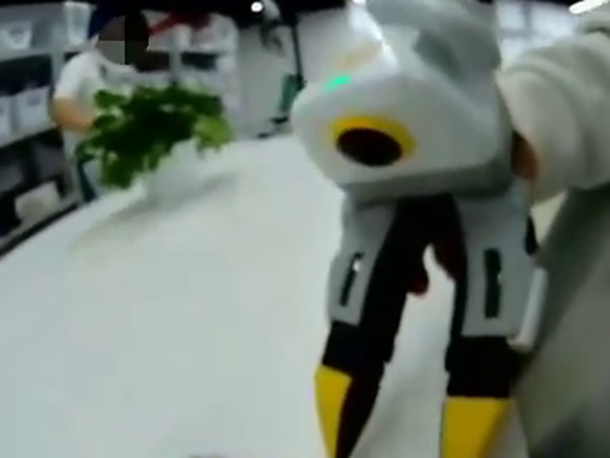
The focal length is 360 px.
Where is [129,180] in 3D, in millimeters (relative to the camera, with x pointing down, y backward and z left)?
(-128, -770, 407)

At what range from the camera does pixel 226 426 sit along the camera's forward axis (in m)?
0.185

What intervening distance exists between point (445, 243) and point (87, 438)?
252 millimetres

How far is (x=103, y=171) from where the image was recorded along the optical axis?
2.452 ft

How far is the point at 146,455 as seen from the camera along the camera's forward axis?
169 mm

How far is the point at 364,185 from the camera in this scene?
0.152 m

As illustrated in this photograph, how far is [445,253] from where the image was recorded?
0.541 feet

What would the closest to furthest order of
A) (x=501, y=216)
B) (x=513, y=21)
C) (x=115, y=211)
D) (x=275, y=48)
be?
(x=501, y=216)
(x=115, y=211)
(x=275, y=48)
(x=513, y=21)

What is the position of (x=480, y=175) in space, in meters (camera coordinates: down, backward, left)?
(-0.023, -0.125, -0.065)

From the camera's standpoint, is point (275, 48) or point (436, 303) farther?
point (275, 48)

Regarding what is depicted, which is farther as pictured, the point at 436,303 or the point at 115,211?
the point at 115,211

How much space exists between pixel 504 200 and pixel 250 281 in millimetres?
274

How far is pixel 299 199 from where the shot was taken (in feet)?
2.049

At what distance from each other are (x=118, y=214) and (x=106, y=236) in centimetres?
20.4

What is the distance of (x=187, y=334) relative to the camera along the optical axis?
0.285 m

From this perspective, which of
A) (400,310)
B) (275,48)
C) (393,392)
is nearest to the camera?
(400,310)

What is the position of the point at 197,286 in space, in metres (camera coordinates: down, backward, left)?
(0.057, -0.369, 0.114)

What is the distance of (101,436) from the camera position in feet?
0.606

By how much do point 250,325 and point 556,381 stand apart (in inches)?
8.97

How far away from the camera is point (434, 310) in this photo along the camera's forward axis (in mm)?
261

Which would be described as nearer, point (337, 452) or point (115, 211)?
point (337, 452)

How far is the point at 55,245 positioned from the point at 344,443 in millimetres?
863

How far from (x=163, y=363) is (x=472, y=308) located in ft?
0.753
